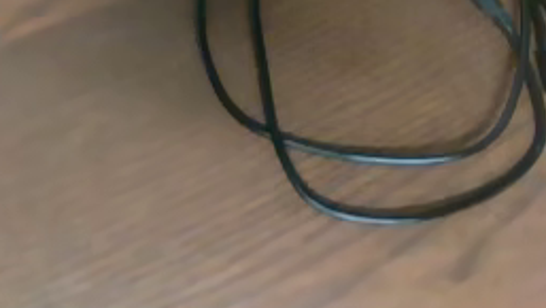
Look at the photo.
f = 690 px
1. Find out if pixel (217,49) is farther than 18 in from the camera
No
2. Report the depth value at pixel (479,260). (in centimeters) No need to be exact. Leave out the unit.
31
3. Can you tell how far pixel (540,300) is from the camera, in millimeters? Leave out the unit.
310
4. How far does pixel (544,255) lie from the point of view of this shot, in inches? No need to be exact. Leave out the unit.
12
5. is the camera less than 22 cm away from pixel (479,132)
No
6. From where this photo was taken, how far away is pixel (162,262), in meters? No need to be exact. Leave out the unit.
0.30
